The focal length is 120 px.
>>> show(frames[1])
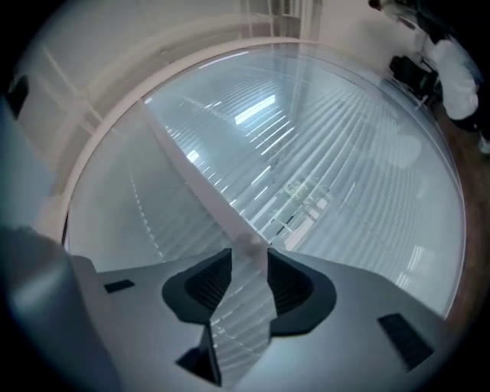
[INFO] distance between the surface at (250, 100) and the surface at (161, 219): 420mm
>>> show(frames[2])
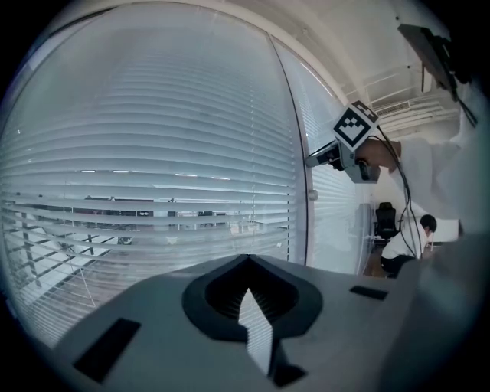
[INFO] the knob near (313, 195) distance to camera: 330mm
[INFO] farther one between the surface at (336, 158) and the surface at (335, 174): the surface at (335, 174)
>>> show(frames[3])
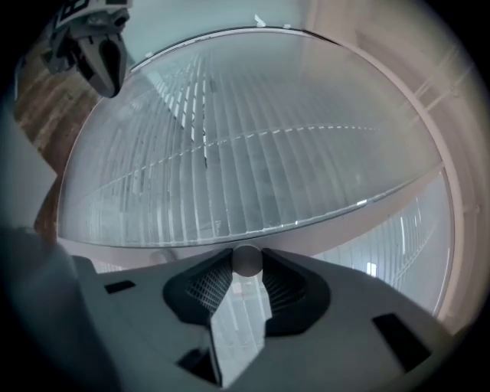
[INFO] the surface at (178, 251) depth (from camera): 123mm
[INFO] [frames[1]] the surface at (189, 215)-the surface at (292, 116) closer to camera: the surface at (189, 215)
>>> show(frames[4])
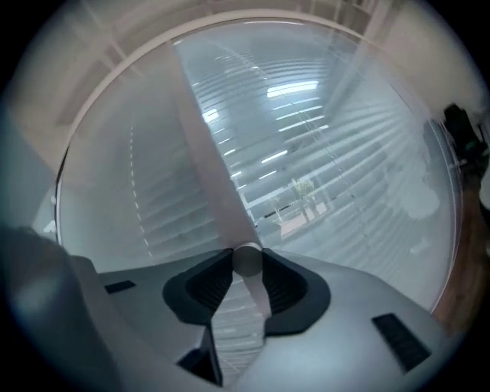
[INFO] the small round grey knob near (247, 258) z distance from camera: 101mm
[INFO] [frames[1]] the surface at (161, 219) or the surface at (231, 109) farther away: the surface at (231, 109)
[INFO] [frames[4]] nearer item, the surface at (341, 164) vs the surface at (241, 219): the surface at (241, 219)
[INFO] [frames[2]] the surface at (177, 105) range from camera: 184mm
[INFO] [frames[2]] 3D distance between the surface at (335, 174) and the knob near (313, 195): 343mm
